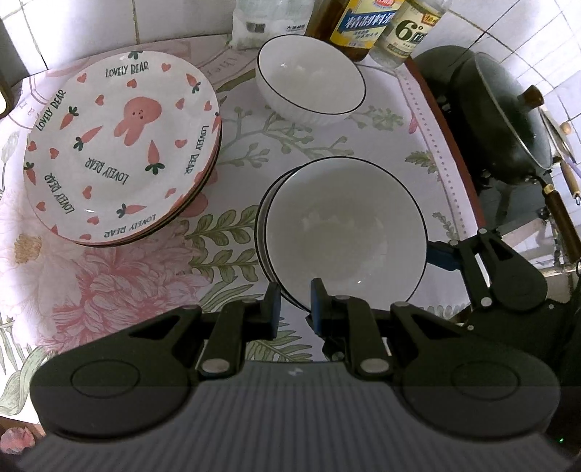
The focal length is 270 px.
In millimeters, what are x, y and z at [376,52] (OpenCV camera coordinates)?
(128, -268, 345)

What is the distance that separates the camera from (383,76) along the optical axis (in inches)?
13.74

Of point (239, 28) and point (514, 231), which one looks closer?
point (239, 28)

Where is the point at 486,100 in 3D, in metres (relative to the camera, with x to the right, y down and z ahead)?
(0.289, -0.189, 0.299)

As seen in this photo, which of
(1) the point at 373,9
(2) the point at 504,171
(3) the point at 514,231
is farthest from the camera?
(3) the point at 514,231

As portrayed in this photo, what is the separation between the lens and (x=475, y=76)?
307 millimetres

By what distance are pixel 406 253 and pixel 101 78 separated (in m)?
0.327

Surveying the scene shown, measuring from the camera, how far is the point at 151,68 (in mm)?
213

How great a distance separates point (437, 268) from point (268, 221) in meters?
0.227

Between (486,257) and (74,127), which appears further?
(74,127)

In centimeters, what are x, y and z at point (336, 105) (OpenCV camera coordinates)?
(4.6, -13.0, 27.0)

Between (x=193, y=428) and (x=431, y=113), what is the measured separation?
18.01 inches

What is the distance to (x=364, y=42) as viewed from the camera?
30.1cm

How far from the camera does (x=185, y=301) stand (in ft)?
0.696

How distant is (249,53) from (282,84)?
0.246ft

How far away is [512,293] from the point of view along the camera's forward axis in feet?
0.388

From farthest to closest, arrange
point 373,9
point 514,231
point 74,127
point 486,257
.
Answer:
point 514,231 > point 373,9 > point 74,127 > point 486,257

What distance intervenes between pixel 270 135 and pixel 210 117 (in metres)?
0.075

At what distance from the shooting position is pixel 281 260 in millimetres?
174

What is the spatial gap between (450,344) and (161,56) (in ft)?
0.993

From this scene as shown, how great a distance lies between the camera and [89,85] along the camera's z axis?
189mm

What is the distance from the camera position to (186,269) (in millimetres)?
219

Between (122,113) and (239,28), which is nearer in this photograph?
(122,113)
